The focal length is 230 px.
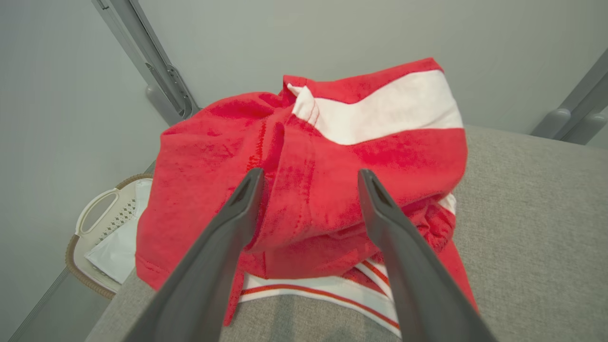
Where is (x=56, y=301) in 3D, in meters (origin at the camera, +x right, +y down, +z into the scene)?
(-0.544, 0.300, 0.471)

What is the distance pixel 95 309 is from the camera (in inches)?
17.14

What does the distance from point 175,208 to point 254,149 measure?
0.072 metres

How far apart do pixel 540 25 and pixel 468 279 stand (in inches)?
17.72

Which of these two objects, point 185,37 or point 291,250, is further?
point 185,37

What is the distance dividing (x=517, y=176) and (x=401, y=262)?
19.9 centimetres

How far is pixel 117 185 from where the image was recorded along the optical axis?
0.546 meters

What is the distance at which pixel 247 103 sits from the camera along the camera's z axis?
0.161 metres

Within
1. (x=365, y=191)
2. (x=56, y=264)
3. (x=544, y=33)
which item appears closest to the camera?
(x=365, y=191)

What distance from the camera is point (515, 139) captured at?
0.731 feet

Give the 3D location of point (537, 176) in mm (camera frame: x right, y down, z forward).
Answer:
(197, 10, 191)

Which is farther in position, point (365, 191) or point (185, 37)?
point (185, 37)

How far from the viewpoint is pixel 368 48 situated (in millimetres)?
477

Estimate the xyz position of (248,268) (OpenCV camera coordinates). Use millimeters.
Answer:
(-32, 59, 132)

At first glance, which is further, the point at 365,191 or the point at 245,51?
the point at 245,51

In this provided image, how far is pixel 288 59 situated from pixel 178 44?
0.327 metres

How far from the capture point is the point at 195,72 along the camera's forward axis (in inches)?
27.21

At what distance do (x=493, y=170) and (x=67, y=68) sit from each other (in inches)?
26.78

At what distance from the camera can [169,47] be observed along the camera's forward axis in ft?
2.123

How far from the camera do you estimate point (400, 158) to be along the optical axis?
0.418 feet

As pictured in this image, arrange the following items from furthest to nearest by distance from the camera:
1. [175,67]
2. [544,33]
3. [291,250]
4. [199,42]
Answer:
[175,67] > [199,42] > [544,33] > [291,250]

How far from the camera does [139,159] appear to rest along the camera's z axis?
0.592 meters

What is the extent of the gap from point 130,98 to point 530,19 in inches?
31.61
